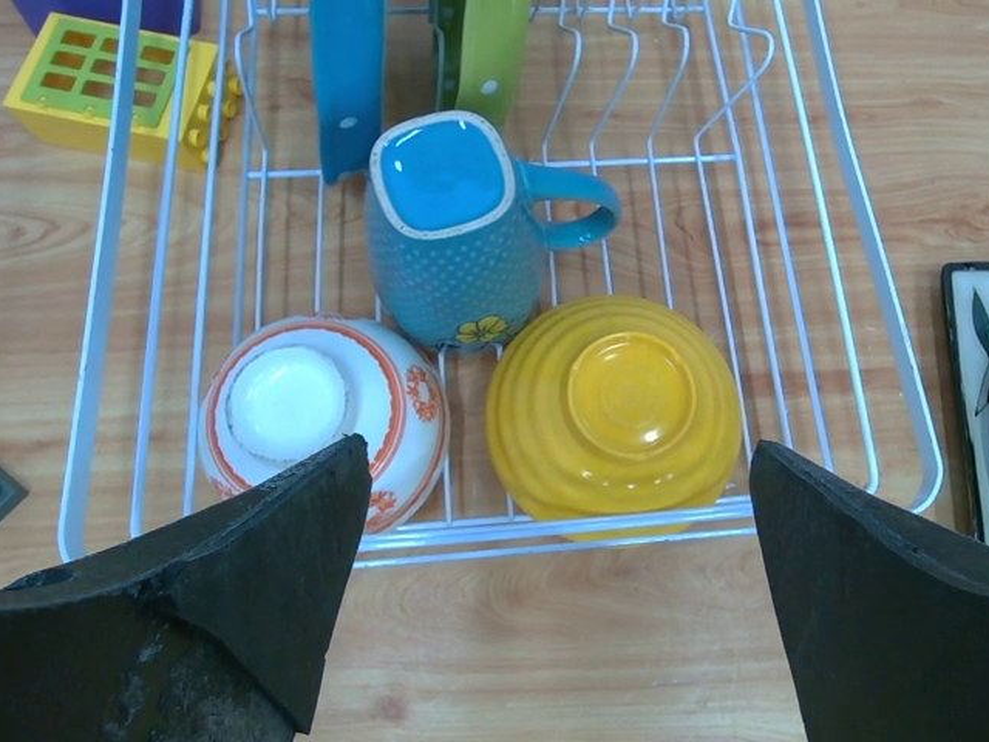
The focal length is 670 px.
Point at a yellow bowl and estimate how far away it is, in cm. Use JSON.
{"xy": [614, 401], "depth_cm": 28.1}
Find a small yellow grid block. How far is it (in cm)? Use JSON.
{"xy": [59, 93], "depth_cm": 35.3}
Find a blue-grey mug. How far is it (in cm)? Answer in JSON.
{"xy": [459, 243], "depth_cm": 24.1}
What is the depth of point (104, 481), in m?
0.330
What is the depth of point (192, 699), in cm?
7.8
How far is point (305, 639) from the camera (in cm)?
11.3
